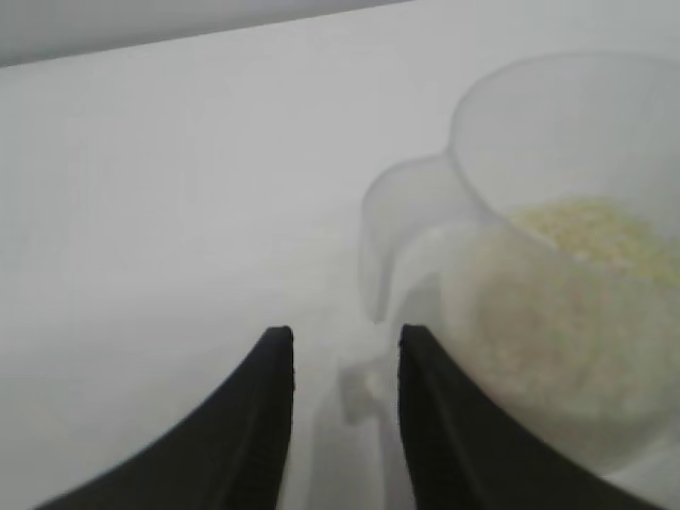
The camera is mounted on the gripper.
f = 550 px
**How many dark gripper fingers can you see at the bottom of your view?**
There are two dark gripper fingers in view.

**Quick one: depth of the spot at <563, 319> (meters)? Just the number.**
0.17

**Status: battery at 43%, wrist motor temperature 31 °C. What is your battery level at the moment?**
My battery is at 43%.

**What's the difference between how far point <340, 213> is and how far point <65, 372> is from the camera (meters)? Just the number.**
0.05

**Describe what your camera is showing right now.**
A clear cup-like container with a handle stands on a plain white surface, partly cut off by the right edge of the view. It holds some pale yellowish material. Two dark, pointed gripper fingers reach in from the bottom, and the image is rather blurry.

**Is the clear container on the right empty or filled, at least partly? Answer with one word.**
Filled

